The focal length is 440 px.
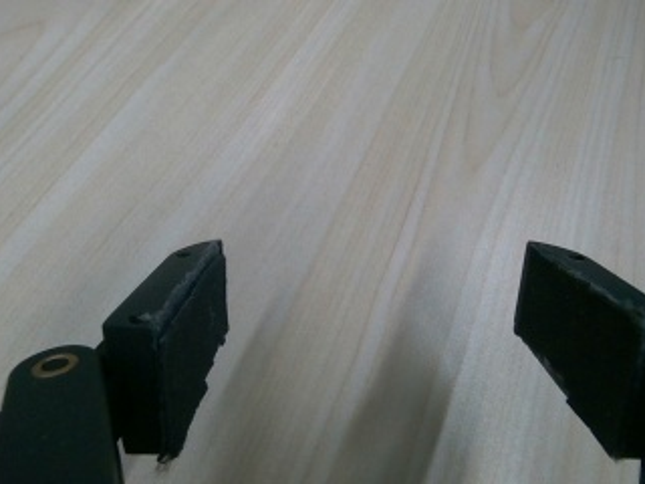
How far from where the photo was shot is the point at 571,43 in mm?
188

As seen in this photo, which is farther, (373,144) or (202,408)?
(373,144)

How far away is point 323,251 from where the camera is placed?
0.135m

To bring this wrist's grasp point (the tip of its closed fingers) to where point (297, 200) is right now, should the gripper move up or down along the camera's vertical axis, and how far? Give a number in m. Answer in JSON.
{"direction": "up", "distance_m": 0.020}

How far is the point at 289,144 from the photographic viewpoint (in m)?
0.150

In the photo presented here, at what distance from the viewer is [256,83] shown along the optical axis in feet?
0.527

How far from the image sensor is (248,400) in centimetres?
11.5

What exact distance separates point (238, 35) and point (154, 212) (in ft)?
0.269

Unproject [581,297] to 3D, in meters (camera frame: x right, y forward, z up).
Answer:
(0.045, 0.075, -0.010)

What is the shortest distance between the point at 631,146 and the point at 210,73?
0.536 ft

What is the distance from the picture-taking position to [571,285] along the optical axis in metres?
0.078

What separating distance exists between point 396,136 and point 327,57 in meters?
0.044

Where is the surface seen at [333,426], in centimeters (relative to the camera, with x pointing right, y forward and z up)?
(0.3, 11.4, -4.8)

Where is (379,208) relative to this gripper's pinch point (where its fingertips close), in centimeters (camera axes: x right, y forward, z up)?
(0.6, 3.1, 1.7)

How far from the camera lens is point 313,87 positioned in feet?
0.533

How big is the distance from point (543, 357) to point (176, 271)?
0.240ft

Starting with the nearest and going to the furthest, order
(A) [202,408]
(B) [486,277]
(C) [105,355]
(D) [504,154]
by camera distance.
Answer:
(C) [105,355], (A) [202,408], (B) [486,277], (D) [504,154]

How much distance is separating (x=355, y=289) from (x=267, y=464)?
5.2 centimetres

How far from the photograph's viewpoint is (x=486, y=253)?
5.50 inches

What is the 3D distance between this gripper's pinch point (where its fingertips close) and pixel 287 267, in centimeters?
3.1

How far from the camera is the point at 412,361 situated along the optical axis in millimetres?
123

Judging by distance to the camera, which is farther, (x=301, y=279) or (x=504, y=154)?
(x=504, y=154)

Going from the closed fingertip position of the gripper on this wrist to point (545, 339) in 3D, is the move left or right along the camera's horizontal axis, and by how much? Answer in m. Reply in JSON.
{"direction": "right", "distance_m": 0.031}

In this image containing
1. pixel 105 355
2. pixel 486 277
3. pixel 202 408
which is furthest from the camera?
pixel 486 277

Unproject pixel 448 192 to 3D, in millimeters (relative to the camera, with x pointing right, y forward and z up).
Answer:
(43, 148, 17)

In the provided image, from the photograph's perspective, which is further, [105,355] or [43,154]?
[43,154]
